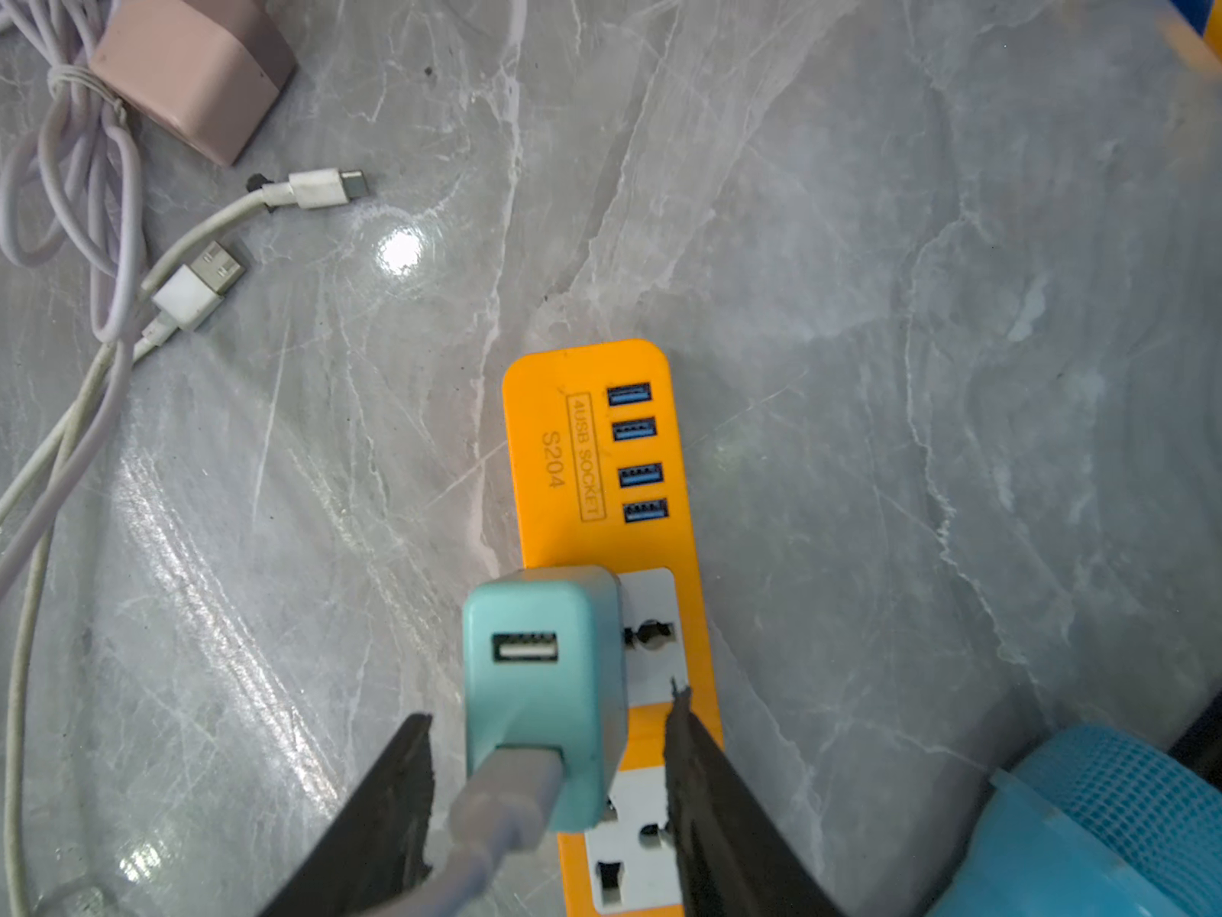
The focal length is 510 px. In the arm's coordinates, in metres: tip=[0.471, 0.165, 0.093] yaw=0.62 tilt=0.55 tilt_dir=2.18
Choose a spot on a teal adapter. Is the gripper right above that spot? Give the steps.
Teal adapter: pixel (544, 660)
Where the gripper would land: (555, 740)
Offset right in the image ≈ -0.002 m
Offset up in the image ≈ 0.013 m
Image right, in the arm's axes = (cos(yaw), sin(yaw)) = (cos(0.62), sin(0.62)) = (0.814, 0.581)
Image up, in the arm's axes = (-sin(yaw), cos(yaw)) = (-0.581, 0.814)
Move = offset right × image right + offset up × image up = -0.002 × (0.814, 0.581) + 0.013 × (-0.581, 0.814) = (-0.009, 0.009) m
New position = tip + move = (0.471, 0.165) + (-0.009, 0.009) = (0.462, 0.174) m
Distance to move = √((-0.009)² + 0.009²) = 0.013 m
Lined up (within 0.02 m)? 0.013 < 0.02, so yes
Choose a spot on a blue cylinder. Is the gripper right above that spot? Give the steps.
Blue cylinder: pixel (1118, 824)
Where the gripper would land: (555, 740)
Offset right in the image ≈ 0.145 m
Offset up in the image ≈ -0.035 m
Image right, in the arm's axes = (cos(yaw), sin(yaw)) = (cos(0.62), sin(0.62)) = (0.814, 0.581)
Image up, in the arm's axes = (-sin(yaw), cos(yaw)) = (-0.581, 0.814)
Move = offset right × image right + offset up × image up = 0.145 × (0.814, 0.581) + (-0.035) × (-0.581, 0.814) = (0.138, 0.056) m
New position = tip + move = (0.471, 0.165) + (0.138, 0.056) = (0.609, 0.221) m
Distance to move = √(0.138² + 0.056²) = 0.149 m
Lined up (within 0.02 m)? 0.149 ≥ 0.02, so no
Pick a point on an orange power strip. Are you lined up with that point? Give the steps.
Orange power strip: pixel (547, 476)
Where the gripper would land: (555, 740)
Offset right in the image ≈ -0.002 m
Offset up in the image ≈ 0.047 m
Image right, in the arm's axes = (cos(yaw), sin(yaw)) = (cos(0.62), sin(0.62)) = (0.814, 0.581)
Image up, in the arm's axes = (-sin(yaw), cos(yaw)) = (-0.581, 0.814)
Move = offset right × image right + offset up × image up = -0.002 × (0.814, 0.581) + 0.047 × (-0.581, 0.814) = (-0.029, 0.037) m
New position = tip + move = (0.471, 0.165) + (-0.029, 0.037) = (0.442, 0.202) m
Distance to move = √((-0.029)² + 0.037²) = 0.047 m
Lined up (within 0.02 m)? 0.047 ≥ 0.02, so no
